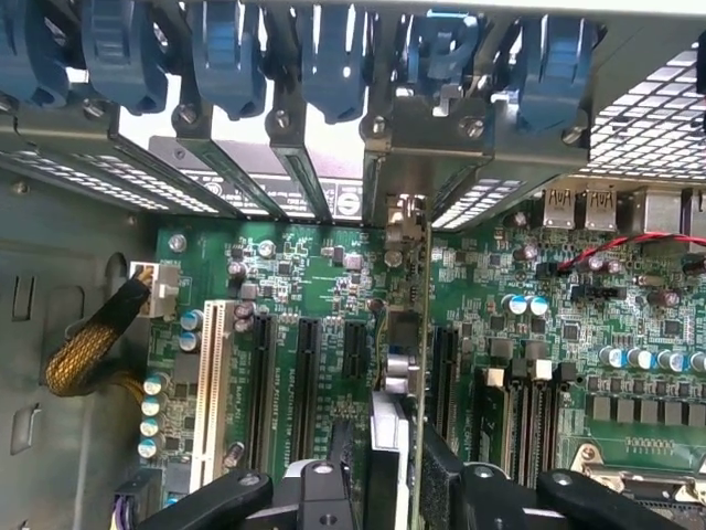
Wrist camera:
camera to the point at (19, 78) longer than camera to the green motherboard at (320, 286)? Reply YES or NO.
NO
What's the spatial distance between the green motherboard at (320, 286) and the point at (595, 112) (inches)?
5.1 inches
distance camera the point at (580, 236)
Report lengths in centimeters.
19.9 centimeters
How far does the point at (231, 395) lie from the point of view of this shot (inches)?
7.8 inches
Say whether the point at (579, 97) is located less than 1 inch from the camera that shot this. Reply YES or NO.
NO
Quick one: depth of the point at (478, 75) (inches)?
3.6 inches
